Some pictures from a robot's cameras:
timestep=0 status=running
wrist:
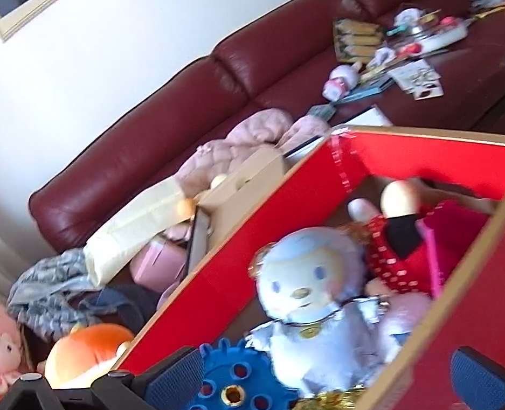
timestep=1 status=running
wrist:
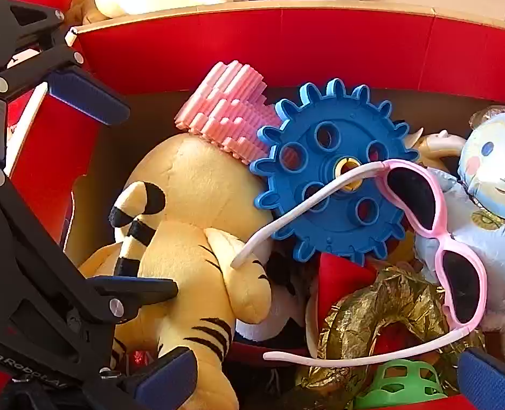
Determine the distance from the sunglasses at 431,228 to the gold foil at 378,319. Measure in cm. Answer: Roughly 6.4 cm
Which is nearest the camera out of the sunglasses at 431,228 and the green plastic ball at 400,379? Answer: The green plastic ball
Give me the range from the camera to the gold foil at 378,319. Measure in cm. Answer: Roughly 20.9 cm
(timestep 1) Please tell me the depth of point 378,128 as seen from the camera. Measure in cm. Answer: Roughly 25.6 cm
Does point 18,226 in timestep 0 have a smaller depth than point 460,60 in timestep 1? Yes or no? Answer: No
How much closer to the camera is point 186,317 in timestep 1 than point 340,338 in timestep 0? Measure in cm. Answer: 13.2 cm
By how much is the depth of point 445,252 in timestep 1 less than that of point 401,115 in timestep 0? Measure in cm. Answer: 85.6 cm
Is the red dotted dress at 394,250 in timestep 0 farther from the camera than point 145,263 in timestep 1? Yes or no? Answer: Yes
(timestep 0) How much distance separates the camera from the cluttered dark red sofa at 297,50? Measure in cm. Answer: Roughly 155.2 cm
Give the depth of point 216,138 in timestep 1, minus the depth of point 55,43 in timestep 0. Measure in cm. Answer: -117.3 cm
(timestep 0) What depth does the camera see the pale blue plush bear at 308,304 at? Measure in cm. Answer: Roughly 32.2 cm
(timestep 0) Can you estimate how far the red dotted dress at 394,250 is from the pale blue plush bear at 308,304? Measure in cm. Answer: Roughly 9.2 cm
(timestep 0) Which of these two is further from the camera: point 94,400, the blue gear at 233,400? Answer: The blue gear at 233,400
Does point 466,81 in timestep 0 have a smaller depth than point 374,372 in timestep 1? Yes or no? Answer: No
